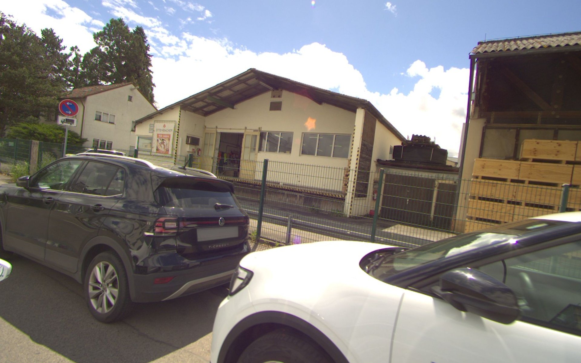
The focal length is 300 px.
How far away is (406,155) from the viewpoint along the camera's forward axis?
14.7 meters

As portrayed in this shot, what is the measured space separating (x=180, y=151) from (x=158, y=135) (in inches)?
85.1

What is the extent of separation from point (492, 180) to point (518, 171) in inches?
43.6

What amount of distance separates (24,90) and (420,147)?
3537cm

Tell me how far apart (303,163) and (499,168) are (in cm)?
924

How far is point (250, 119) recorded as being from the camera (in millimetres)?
18856

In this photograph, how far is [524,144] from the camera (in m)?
10.6

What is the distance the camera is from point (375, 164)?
15.2m

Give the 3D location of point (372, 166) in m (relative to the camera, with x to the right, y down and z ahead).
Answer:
(4.06, -1.10, 14.94)

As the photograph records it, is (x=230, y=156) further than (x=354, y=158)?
Yes

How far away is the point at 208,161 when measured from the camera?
67.7 ft

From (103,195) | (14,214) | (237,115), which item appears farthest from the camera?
(237,115)

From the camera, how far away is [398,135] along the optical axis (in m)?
18.3

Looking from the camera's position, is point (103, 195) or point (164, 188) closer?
point (164, 188)

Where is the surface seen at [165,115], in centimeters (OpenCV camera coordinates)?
(-844, -480, 1998)

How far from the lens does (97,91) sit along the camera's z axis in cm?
3148

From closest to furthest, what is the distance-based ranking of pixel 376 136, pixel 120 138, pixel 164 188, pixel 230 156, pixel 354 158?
pixel 164 188 → pixel 354 158 → pixel 376 136 → pixel 230 156 → pixel 120 138

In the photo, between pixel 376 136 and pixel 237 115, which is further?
pixel 237 115

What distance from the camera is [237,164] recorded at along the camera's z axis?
23.4m

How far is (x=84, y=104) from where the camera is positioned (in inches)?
1183

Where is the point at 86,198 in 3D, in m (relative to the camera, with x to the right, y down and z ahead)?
(-2.27, 0.09, 3.30)

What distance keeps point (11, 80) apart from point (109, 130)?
27.5 ft

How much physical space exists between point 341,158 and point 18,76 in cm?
3068
